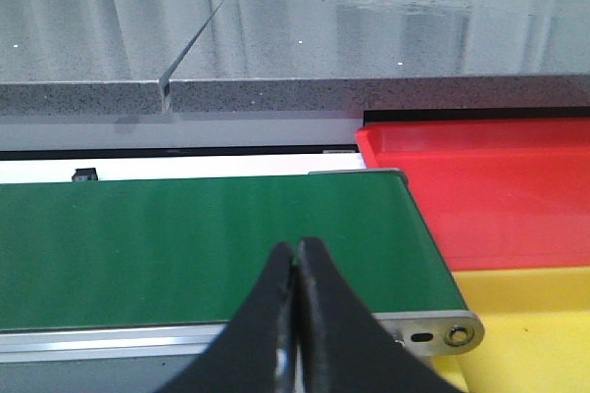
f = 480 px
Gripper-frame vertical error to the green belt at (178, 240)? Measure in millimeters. Down by 95 mm
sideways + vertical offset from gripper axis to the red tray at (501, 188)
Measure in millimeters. Right by 206 mm; down by 141 mm
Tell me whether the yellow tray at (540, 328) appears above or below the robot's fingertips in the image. Below
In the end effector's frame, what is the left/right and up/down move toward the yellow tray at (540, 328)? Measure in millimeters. Right by 163 mm; down by 159 mm
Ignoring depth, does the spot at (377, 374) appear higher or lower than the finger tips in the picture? Lower
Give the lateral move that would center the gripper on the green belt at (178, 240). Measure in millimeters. Left by 77 mm
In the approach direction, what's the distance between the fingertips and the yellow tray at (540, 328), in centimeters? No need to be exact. Approx. 17 cm
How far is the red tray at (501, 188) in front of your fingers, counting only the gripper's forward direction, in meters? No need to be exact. Approx. 0.35 m
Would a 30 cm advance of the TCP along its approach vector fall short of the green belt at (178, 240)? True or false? False
